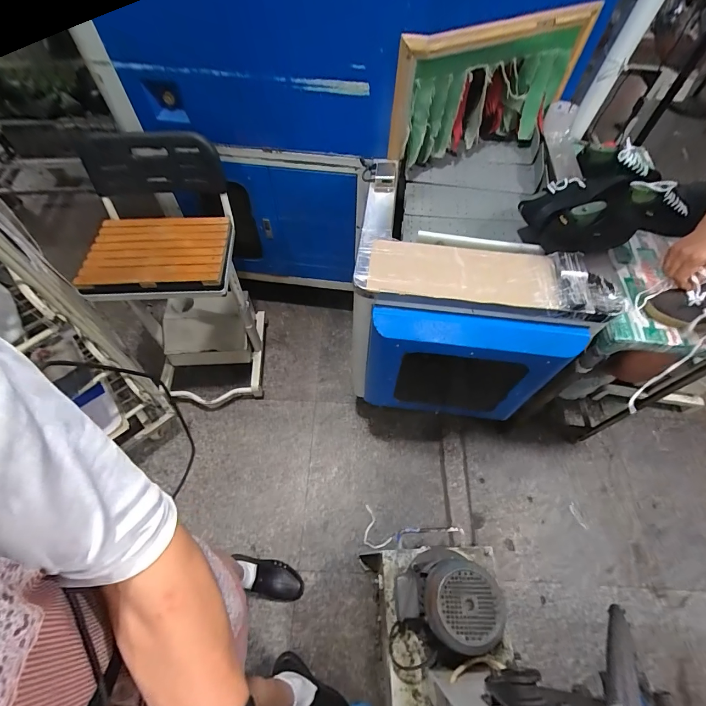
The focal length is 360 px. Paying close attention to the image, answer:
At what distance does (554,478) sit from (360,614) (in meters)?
0.88

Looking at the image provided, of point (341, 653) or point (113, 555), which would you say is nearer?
point (113, 555)

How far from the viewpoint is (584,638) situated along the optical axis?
3.699 ft

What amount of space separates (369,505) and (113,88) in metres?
1.49

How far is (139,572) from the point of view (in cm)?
28.2

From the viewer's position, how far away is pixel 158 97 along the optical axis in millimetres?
956

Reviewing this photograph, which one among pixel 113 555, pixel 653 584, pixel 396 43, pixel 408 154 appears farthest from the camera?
pixel 653 584

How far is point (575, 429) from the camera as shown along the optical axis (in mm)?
1391

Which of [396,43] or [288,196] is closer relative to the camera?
[396,43]

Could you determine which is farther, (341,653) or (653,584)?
(653,584)

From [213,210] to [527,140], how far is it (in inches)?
39.17

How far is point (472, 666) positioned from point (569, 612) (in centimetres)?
56.4

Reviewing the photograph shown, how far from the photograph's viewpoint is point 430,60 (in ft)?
2.67

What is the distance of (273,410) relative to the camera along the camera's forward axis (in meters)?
1.49

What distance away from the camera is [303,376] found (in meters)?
1.56

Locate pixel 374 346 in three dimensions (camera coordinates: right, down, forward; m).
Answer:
(0.053, -0.017, 0.903)

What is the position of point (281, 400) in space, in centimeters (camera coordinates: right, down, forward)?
(-30.5, 20.4, 153.0)

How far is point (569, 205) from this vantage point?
0.82 metres

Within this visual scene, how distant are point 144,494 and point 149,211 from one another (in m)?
1.25

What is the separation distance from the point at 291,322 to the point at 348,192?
2.282 ft

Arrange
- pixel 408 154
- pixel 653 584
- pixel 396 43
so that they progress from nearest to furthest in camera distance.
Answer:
pixel 396 43 → pixel 408 154 → pixel 653 584

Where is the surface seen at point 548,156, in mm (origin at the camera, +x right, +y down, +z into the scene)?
(589, -594, 1076)

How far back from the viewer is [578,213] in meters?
0.78
